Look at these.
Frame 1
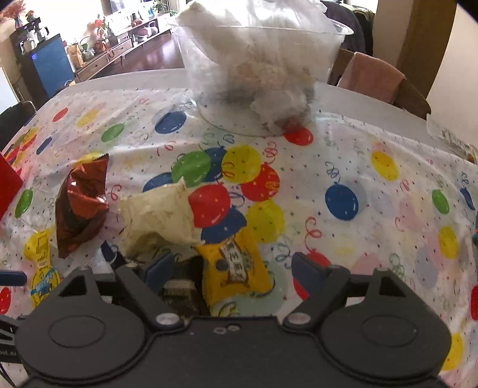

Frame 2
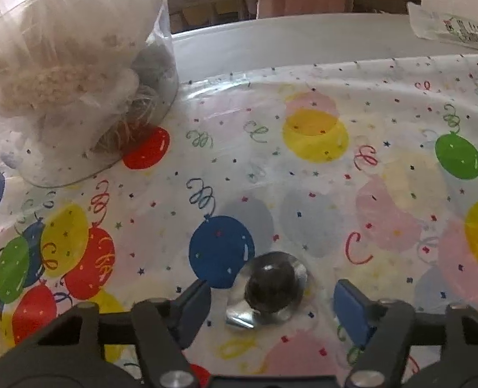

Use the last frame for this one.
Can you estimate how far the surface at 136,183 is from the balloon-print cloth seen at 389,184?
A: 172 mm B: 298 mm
A

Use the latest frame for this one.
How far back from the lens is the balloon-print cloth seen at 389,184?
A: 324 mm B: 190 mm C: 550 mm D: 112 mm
B

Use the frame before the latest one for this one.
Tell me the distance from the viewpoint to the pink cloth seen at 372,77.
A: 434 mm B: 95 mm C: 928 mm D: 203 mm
A

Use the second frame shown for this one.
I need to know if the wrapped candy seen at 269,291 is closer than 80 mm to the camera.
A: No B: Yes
A

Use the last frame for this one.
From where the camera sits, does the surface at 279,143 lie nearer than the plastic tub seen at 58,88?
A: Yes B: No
B

